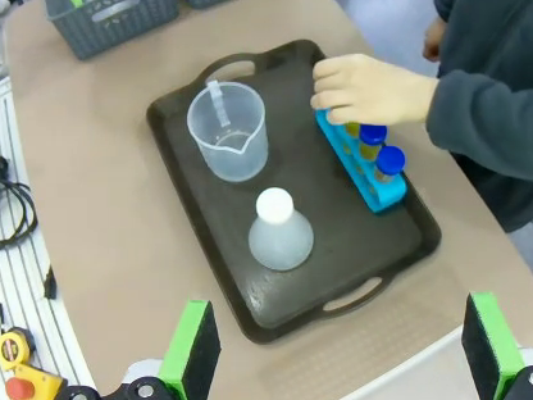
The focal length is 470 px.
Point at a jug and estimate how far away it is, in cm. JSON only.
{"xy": [226, 114], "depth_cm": 61.6}
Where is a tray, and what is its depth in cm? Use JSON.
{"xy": [363, 246], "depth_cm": 61.4}
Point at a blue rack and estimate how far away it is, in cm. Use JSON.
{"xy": [379, 195], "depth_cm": 58.8}
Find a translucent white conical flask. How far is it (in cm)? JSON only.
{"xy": [279, 237], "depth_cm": 52.1}
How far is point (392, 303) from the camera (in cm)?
58.7
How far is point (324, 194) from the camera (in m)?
0.640
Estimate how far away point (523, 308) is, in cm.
59.1
